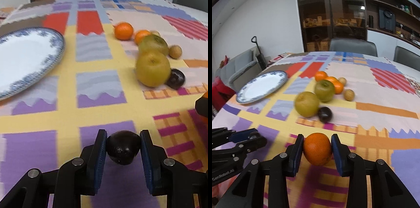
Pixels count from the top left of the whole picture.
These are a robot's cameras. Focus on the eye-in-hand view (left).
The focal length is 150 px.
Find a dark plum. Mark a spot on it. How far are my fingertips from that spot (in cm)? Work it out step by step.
Where the fingertips would meet: at (123, 135), depth ≈ 13.1 cm
Dark plum: at (123, 148), depth ≈ 10.5 cm
Forward = object depth − fingertip depth = 10.5 − 13.1 = -2.6 cm
Right of the fingertips ≈ 0.1 cm
Down from the fingertips ≈ 0.4 cm
Total distance = √(forward² + right² + down²) = √((-2.6)² + 0.1² + 0.4²) = 2.6 cm
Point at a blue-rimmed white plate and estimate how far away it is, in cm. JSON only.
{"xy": [13, 64], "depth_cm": 20.0}
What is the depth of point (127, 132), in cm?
11.7
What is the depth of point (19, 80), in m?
0.17
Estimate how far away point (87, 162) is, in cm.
7.9
